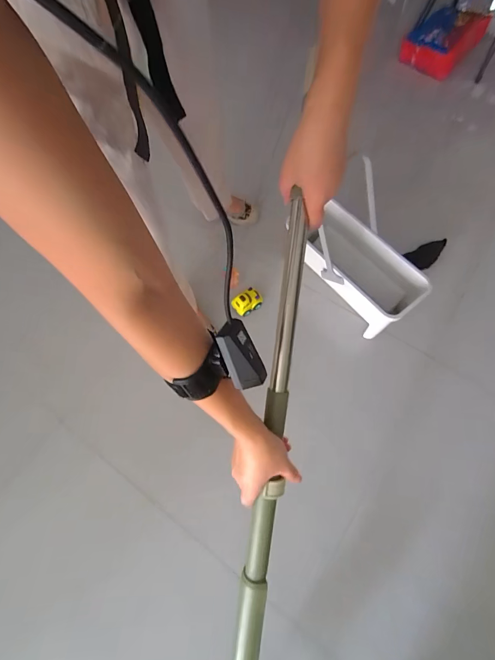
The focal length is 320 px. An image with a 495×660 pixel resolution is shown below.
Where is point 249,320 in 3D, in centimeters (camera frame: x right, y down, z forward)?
(0.7, -3.4, 113.5)

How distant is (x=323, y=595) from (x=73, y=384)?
1172mm

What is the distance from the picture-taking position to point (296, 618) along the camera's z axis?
78.8cm

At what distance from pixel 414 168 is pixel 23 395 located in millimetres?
2004

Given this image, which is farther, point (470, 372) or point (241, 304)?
point (470, 372)

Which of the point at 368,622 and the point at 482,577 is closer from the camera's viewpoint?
the point at 368,622

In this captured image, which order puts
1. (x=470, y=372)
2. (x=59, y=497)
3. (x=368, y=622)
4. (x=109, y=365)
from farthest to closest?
(x=109, y=365) → (x=470, y=372) → (x=59, y=497) → (x=368, y=622)

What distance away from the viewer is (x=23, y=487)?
1.12m

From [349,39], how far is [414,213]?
1.41m

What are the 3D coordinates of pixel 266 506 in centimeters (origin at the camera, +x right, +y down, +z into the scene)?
(2.6, 24.7, 44.9)

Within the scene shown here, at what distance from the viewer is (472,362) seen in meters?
1.34

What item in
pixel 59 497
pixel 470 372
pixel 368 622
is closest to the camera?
pixel 368 622

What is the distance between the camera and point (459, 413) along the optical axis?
123.5 cm

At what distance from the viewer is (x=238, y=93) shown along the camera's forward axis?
960 mm

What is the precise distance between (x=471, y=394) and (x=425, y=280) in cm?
65.8

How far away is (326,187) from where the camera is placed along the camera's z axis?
0.37m

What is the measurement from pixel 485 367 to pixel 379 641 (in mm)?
1040

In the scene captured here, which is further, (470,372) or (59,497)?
(470,372)

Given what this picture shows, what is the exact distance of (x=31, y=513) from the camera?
1.07 metres

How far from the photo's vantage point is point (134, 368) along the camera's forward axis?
5.188ft

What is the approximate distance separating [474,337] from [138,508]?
57.57 inches

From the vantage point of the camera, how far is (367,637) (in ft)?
2.50

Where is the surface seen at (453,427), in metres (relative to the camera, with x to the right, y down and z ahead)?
(0.790, 0.376, 1.231)
